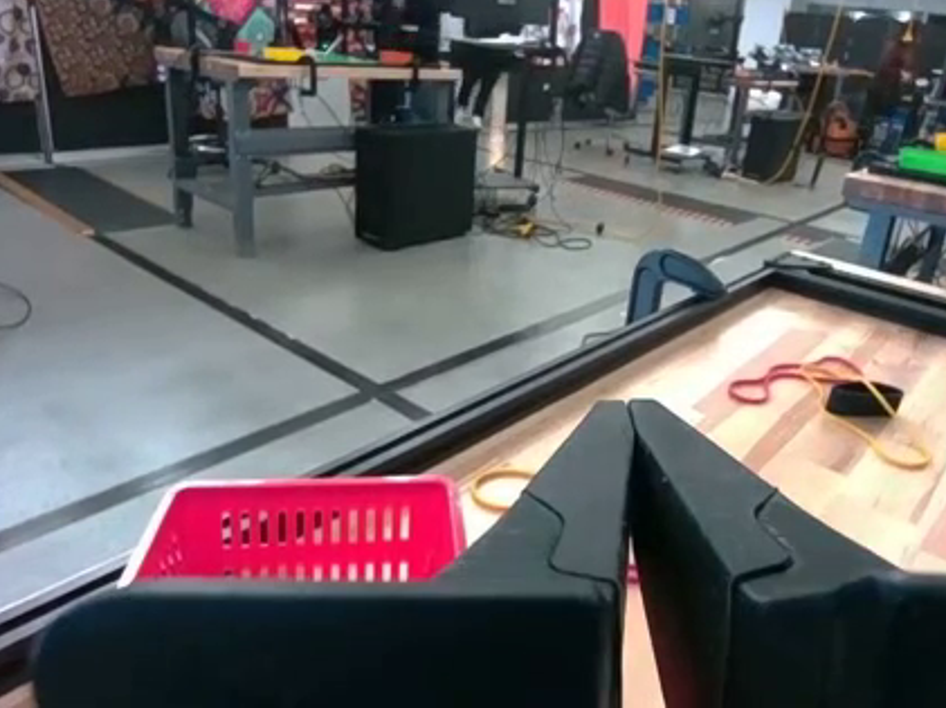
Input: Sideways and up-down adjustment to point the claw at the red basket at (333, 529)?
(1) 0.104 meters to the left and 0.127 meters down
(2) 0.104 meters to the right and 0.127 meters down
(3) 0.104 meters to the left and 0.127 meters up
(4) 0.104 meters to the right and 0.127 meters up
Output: (1)
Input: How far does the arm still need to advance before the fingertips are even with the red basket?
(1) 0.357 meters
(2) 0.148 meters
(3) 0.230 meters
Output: (2)
